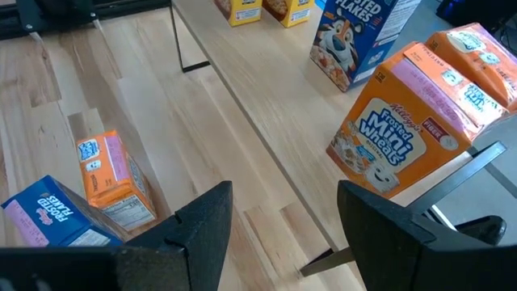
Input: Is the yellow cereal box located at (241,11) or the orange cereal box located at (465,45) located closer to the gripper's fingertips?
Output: orange cereal box
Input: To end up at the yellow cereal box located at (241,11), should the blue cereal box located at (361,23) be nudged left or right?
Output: left
